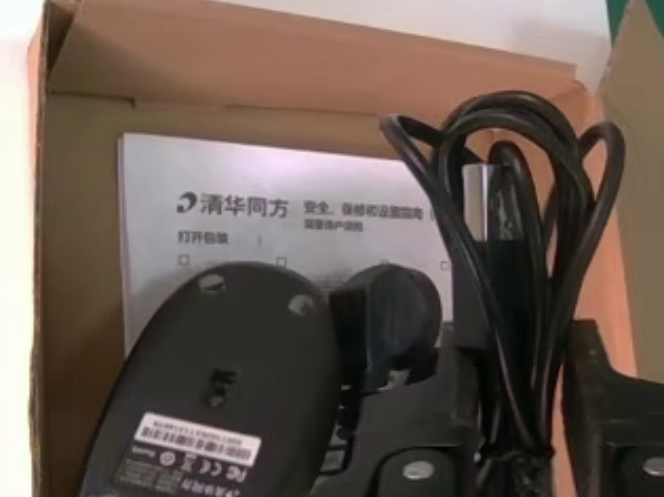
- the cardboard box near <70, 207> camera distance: 0.291 m
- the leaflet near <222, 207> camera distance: 0.312 m
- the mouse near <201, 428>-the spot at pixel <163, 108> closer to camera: the mouse near <201, 428>
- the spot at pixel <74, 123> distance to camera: 0.297 m
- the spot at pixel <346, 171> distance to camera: 0.336 m
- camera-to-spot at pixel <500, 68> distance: 0.319 m
